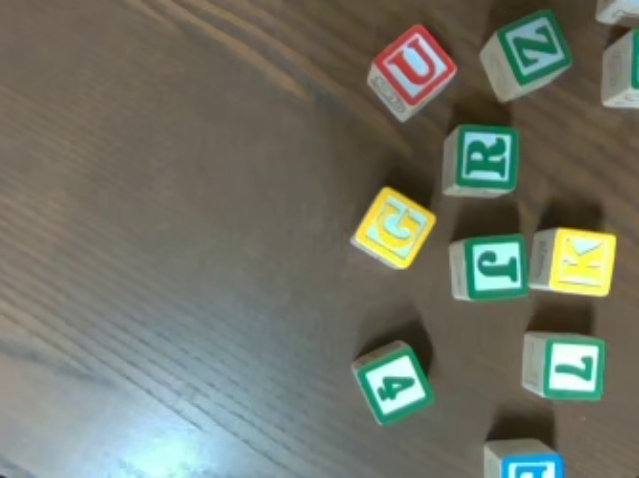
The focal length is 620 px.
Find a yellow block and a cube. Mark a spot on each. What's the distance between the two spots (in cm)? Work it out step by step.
Yellow block: pixel (396, 224), depth ≈ 29.9 cm
Cube: pixel (525, 54), depth ≈ 29.7 cm
Gap in the image plane ≈ 10.2 cm
Depth gap = 29.9 - 29.7 = 0.2 cm
Straight-line distance = √(gap in the image plane² + depth gap²) = √(10.2² + 0.2²) = 10.2 cm
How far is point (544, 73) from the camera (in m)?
0.297
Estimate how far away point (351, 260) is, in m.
0.329
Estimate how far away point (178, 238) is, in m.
0.328
